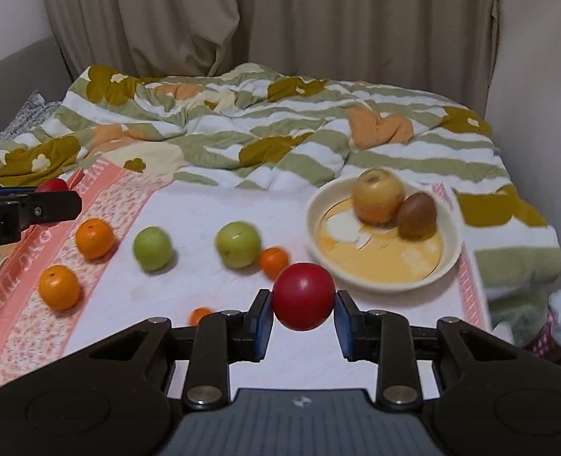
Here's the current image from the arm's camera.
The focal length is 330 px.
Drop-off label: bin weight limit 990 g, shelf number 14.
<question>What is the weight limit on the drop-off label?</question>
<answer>990 g</answer>
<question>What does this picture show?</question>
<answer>A black gripper holds a round red fruit above a white and pink cloth with other fruit and a dish on it, with a patterned bed cover and curtains behind.</answer>
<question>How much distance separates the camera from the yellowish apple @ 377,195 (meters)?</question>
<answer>0.402</answer>
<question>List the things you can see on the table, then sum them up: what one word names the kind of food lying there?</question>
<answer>Fruit</answer>
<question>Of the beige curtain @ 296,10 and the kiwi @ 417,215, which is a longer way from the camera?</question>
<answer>beige curtain</answer>
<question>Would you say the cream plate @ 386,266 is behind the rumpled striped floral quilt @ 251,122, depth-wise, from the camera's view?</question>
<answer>Nope.</answer>
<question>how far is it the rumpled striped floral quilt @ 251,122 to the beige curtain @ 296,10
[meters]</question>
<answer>0.651</answer>
